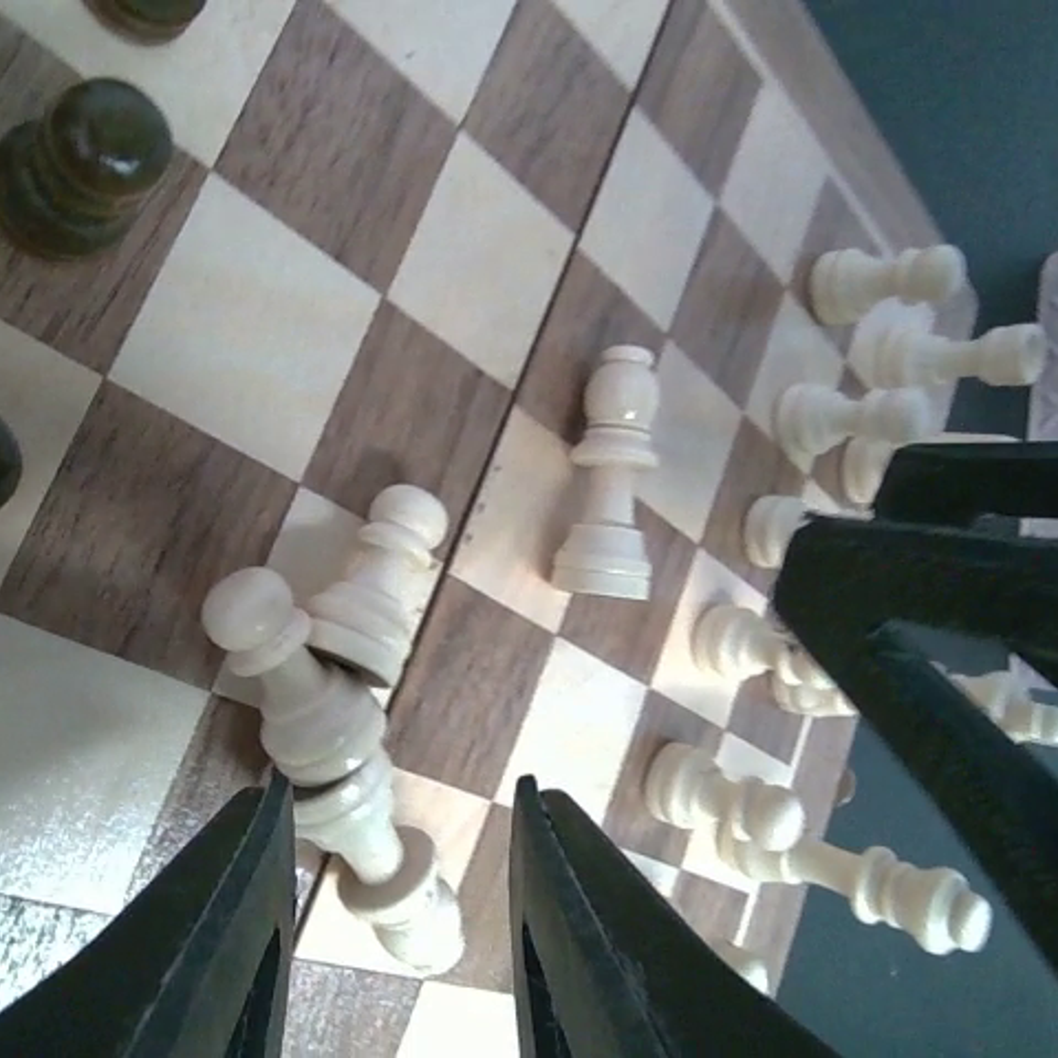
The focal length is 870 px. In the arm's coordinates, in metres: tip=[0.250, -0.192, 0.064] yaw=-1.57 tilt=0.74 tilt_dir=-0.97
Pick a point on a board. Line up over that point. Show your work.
Board: pixel (404, 230)
Spot straight below the gripper: (327, 791)
Offset right in the image ≈ 0.021 m
Offset up in the image ≈ 0.077 m
Image right, in the arm's axes = (cos(yaw), sin(yaw)) = (cos(-1.57), sin(-1.57)) = (0.001, -1.000)
Image up, in the arm's axes = (-sin(yaw), cos(yaw)) = (1.000, 0.001)
Move = offset right × image right + offset up × image up = 0.021 × (0.001, -1.000) + 0.077 × (1.000, 0.001) = (0.077, -0.021) m
New position = tip + move = (0.250, -0.192) + (0.077, -0.021) = (0.327, -0.213) m
Distance to move = √(0.077² + (-0.021)²) = 0.080 m
Lined up already (within 0.02 m)? 0.080 ≥ 0.02, so no
